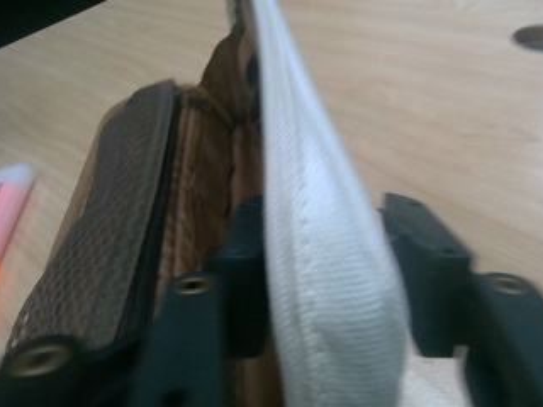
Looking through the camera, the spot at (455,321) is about 7.3 centimeters away.
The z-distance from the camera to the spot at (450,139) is 22.1 centimeters.
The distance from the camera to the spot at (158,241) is 14.0 centimeters.
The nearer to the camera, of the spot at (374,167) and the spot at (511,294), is the spot at (511,294).
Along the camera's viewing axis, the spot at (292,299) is 6.1 centimeters out.
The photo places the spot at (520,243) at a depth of 16.5 centimeters.
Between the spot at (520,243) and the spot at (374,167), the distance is 8.6 centimeters.
